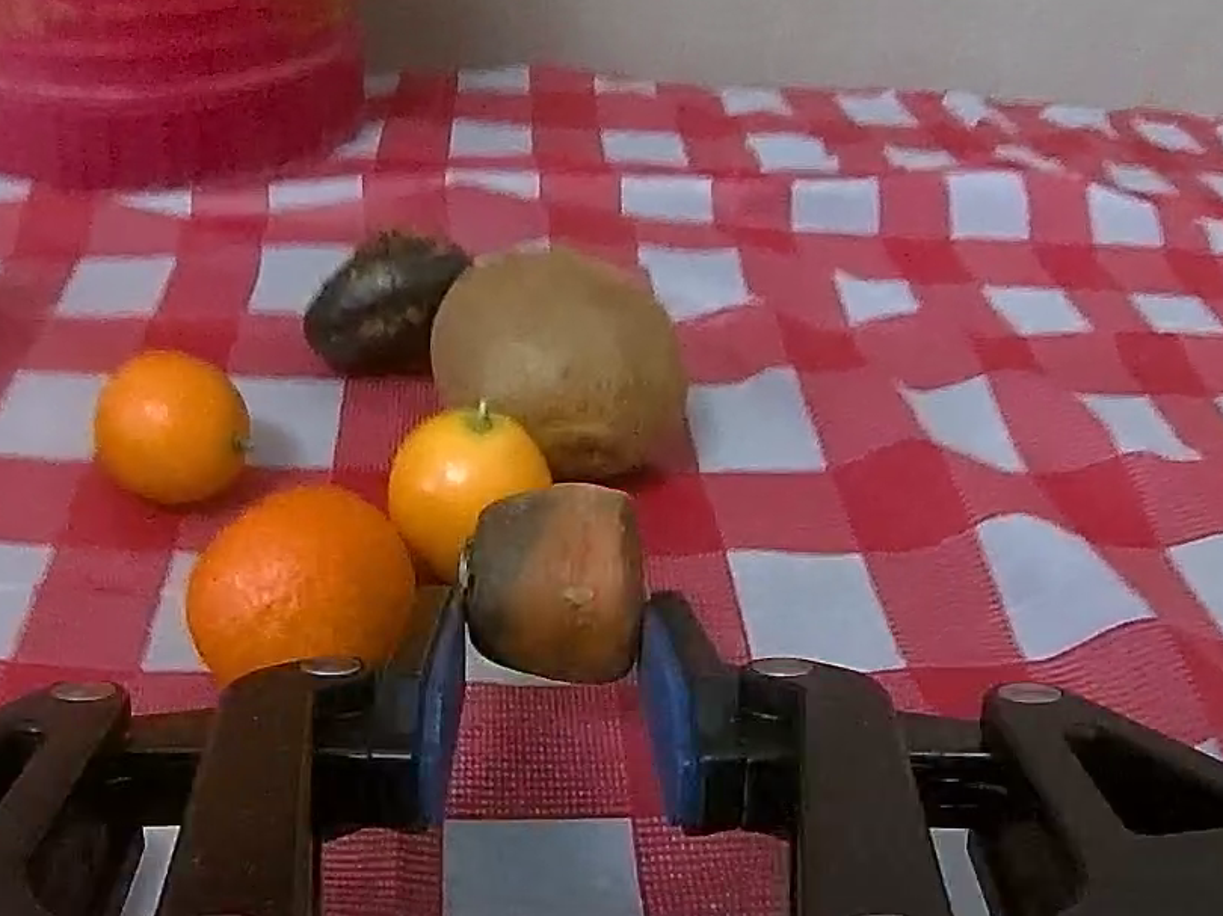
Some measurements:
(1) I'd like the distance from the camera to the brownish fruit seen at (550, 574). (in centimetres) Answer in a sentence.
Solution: Measured from the camera, the brownish fruit seen at (550, 574) is 13.6 cm away.
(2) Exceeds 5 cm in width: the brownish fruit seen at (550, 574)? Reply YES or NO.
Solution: NO.
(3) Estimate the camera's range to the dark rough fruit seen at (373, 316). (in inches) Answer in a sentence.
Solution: The dark rough fruit seen at (373, 316) sits 10.3 in from the camera.
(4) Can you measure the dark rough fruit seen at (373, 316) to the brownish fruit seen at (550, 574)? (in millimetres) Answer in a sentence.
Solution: The distance of the dark rough fruit seen at (373, 316) from the brownish fruit seen at (550, 574) is about 137 mm.
